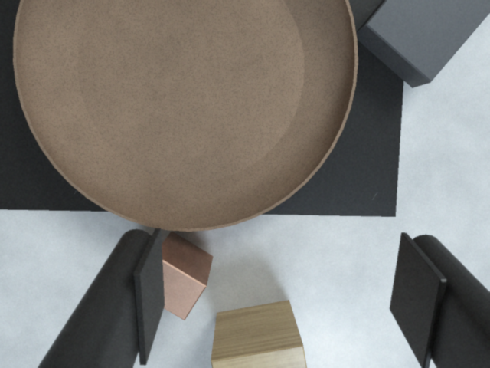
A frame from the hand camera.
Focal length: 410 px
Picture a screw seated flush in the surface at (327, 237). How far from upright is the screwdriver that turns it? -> Approximately 0 deg
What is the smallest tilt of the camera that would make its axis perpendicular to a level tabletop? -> Approximately 6 deg
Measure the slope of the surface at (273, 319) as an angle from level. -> Approximately 90 deg
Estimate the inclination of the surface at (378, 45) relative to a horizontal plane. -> Approximately 90 deg
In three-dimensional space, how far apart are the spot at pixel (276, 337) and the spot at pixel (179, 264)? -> Approximately 79 mm
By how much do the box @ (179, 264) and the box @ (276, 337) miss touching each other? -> Approximately 28 mm
